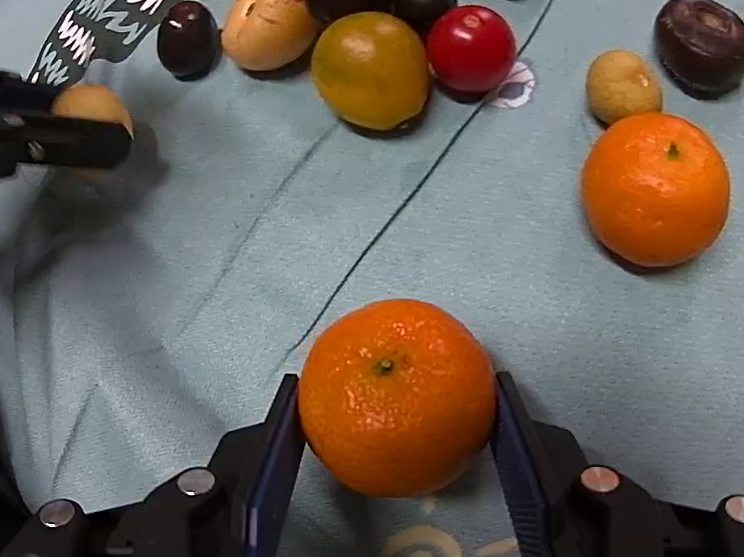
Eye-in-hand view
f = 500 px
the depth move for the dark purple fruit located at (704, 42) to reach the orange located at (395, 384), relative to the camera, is closer
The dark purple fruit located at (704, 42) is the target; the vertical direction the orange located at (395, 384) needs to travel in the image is up.
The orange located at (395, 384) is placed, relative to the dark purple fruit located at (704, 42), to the left in this shot.
